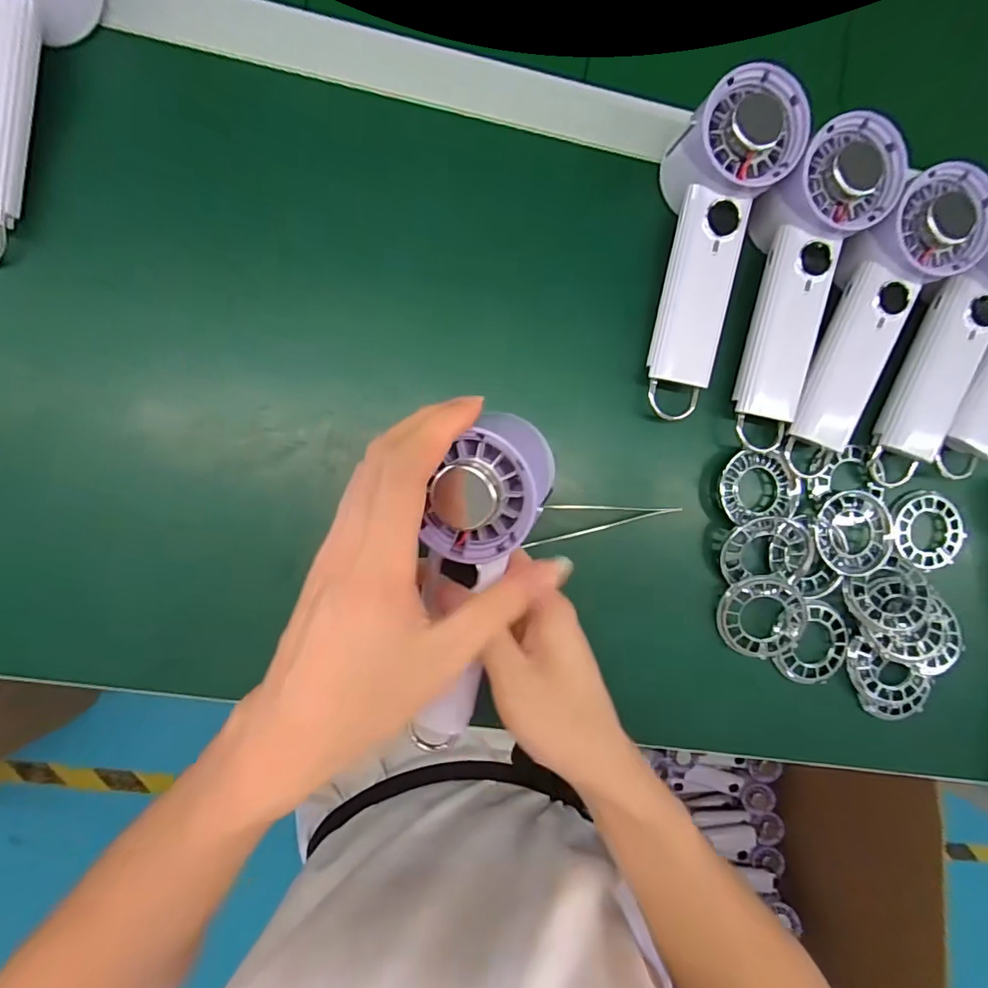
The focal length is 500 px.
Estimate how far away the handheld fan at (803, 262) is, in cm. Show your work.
Edge pixels: (885, 118), (736, 431)
Real span: about 22.5 cm
Span in the image = sqrt((885 - 736)^2 + (431 - 118)^2) = 347 px
Distance from the camera = focal length * real span / span in the image = 500 * 22.5 / 347 = 32.4 cm
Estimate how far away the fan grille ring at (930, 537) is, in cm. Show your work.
Edge pixels: (928, 491), (928, 572)
Real span: about 5.9 cm
Span in the image = 572 - 491 = 81 px
Distance from the camera = focal length * real span / span in the image = 500 * 5.9 / 81 = 36.4 cm
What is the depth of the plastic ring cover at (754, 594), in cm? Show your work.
Edge pixels: (715, 617), (807, 617)
Real span: about 6.3 cm
Span in the image = 807 - 715 = 92 px
Distance from the camera = focal length * real span / span in the image = 500 * 6.3 / 92 = 34.2 cm
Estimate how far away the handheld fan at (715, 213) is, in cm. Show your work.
Edge pixels: (785, 70), (649, 405)
Real span: about 23.2 cm
Span in the image = sqrt((785 - 649)^2 + (405 - 70)^2) = 362 px
Distance from the camera = focal length * real span / span in the image = 500 * 23.2 / 362 = 32.0 cm
